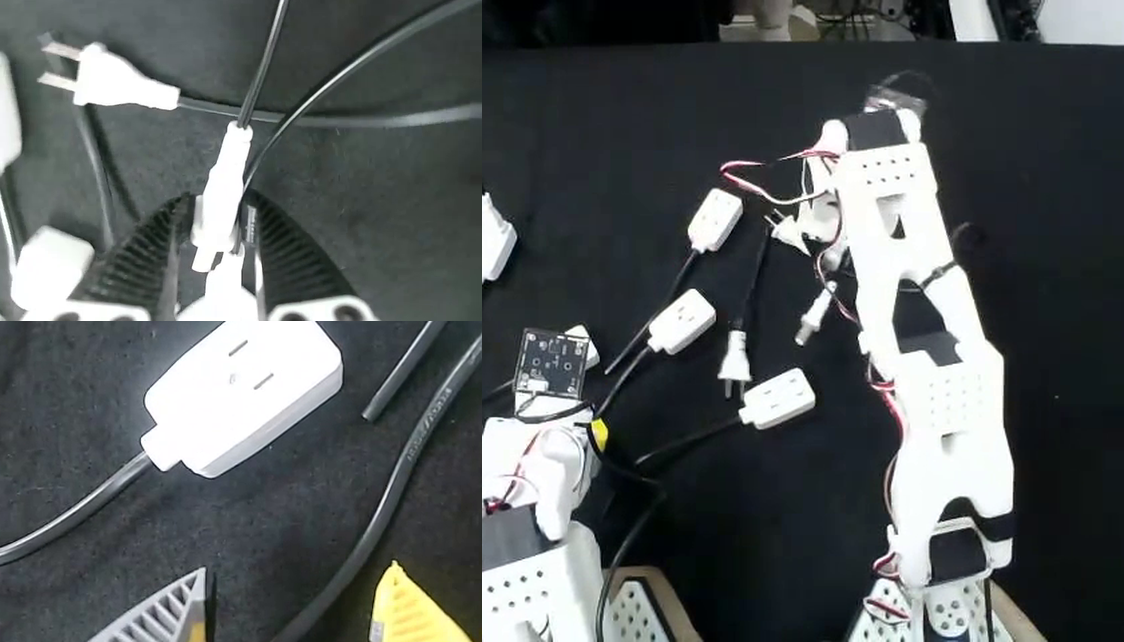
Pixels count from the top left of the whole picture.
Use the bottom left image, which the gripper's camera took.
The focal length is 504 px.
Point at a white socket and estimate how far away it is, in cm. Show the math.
Location: (242, 380)
Edges: (151, 460), (319, 325)
Size in pixels = √((319 − 151)² + (460 − 325)²) = 216 px
Actual size ≈ 5.7 cm
Distance from the camera = focal length × actual size ÷ size in pixels = 504 × 5.7 ÷ 216 = 13.3 cm
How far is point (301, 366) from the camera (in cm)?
12.9
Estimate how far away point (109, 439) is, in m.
0.162
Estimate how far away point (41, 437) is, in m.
0.168
